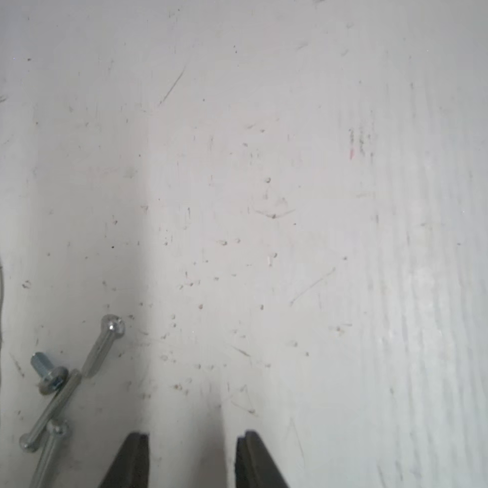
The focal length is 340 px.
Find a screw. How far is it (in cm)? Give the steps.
Pixel: (53, 373)
Edges: (45, 354), (56, 391)
Span in pixels = sqrt((56 - 45)^2 + (391 - 354)^2) = 39 px
Real span ≈ 1.5 cm
Distance from the camera = focal length * real span / span in pixels = 340 * 1.5 / 39 = 13.1 cm
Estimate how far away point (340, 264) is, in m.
0.12
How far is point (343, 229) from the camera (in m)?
0.13
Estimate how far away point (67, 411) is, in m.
0.14
